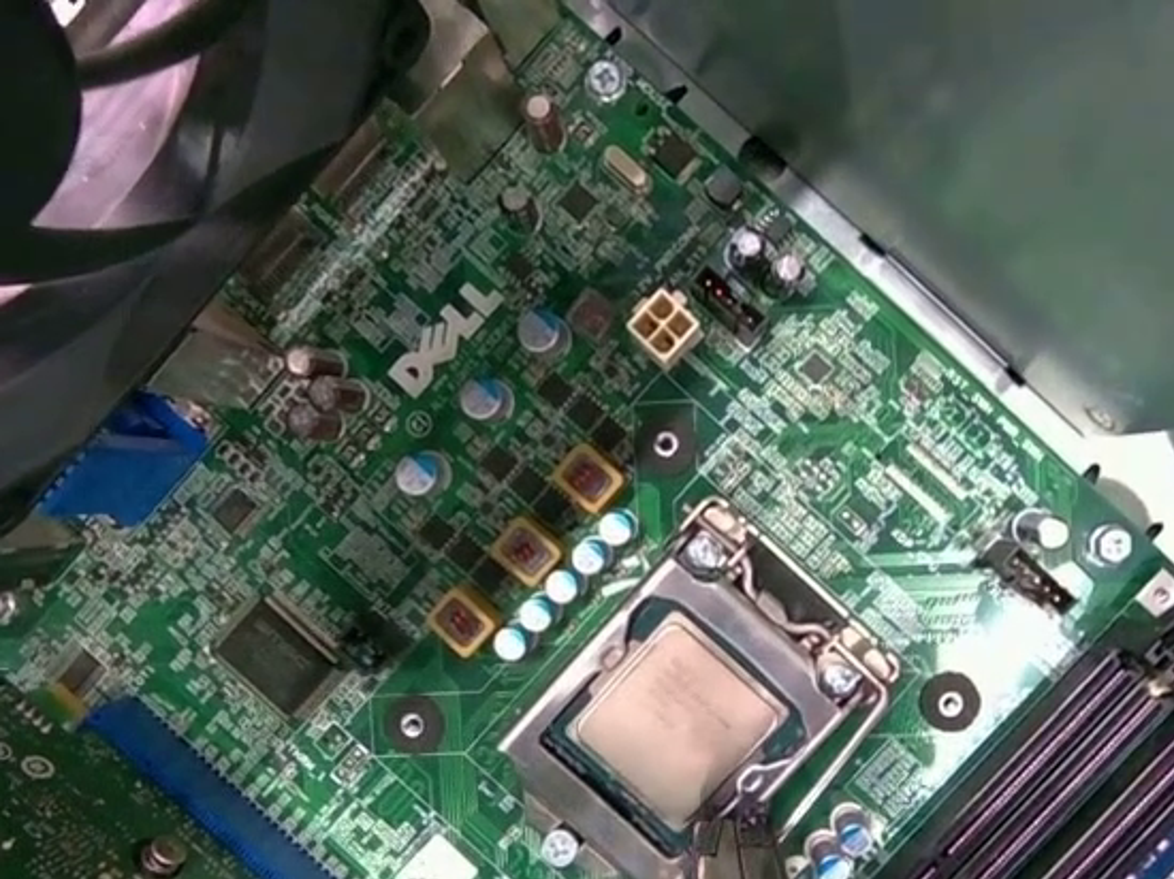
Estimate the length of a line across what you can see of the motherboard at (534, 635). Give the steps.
Physical size ≈ 16.1 cm
Opposite edges: (324, 876), (855, 269)
Size in pixels = √((855 - 324)² + (876 - 269)²) = 806 px
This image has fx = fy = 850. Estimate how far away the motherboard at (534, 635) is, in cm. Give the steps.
Distance from the camera = focal length × physical size / size in pixels = 850 × 16.1 / 806 = 17.0 cm
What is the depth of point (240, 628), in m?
0.166
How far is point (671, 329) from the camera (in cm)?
15.6
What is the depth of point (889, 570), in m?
0.165
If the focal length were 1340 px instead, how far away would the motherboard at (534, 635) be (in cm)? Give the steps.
Distance from the camera = focal length × physical size / size in pixels = 1340 × 16.1 / 806 = 26.8 cm
